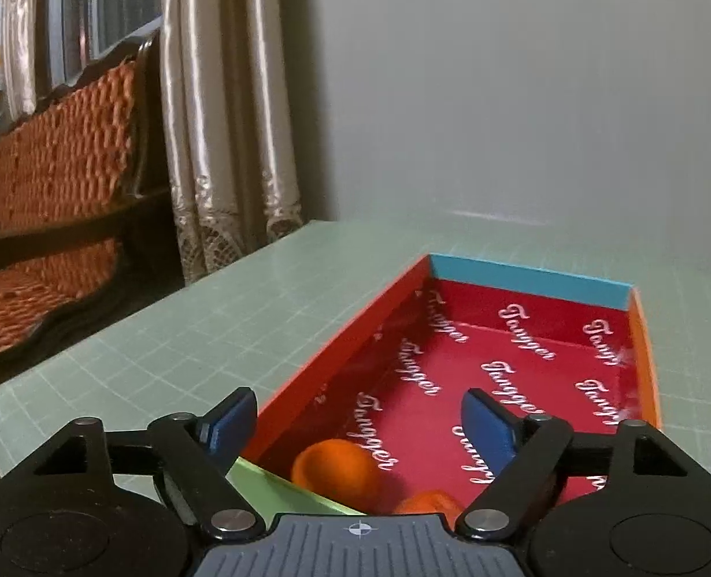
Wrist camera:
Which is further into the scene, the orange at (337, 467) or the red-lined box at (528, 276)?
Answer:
the red-lined box
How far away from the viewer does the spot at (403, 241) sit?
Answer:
approximately 0.569m
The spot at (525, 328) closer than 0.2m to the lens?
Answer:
no
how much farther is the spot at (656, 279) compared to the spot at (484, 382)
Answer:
approximately 0.131m
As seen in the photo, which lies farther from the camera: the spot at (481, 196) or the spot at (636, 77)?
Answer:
the spot at (481, 196)
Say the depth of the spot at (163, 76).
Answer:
approximately 0.591m
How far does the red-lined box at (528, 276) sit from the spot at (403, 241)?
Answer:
approximately 0.270m
